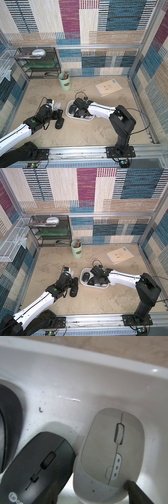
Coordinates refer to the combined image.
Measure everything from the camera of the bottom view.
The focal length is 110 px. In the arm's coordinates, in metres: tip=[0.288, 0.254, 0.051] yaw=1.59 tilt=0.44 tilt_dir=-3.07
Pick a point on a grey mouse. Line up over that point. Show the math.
Grey mouse: at (111, 452)
Where the gripper would land: (92, 488)
Error right in the picture: about 0.017 m
Error up in the picture: about 0.031 m
Picture right, in the arm's axes = (cos(yaw), sin(yaw)) = (cos(1.59), sin(1.59)) = (-0.019, 1.000)
Picture up, in the arm's axes = (-sin(yaw), cos(yaw)) = (-1.000, -0.019)
Move = error right * picture right + error up * picture up = 0.017 * (-0.019, 1.000) + 0.031 * (-1.000, -0.019) = (-0.031, 0.016) m
Goal = tip + move = (0.288, 0.254) + (-0.031, 0.016) = (0.257, 0.270) m
Length of the move = sqrt((-0.031)^2 + 0.016^2) = 0.035 m
Lined up before the move (within 0.02 m)? 0.035 >= 0.02, so no
